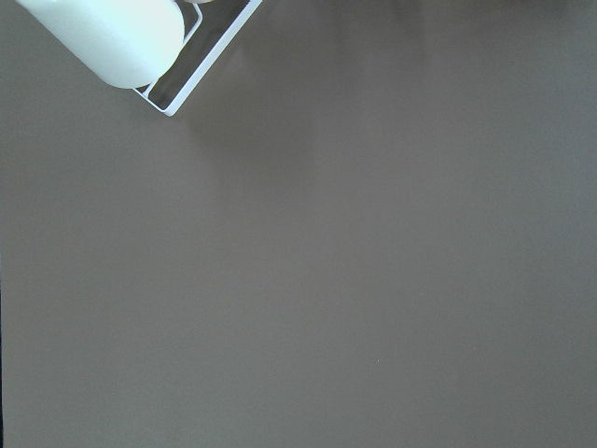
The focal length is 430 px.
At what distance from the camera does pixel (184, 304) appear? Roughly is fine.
38 centimetres
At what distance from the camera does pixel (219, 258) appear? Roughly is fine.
37 centimetres
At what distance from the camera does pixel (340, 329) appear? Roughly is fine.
36 centimetres
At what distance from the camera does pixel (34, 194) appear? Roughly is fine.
40 centimetres
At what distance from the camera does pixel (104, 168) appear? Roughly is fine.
39 centimetres
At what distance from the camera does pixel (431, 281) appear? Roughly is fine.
35 centimetres
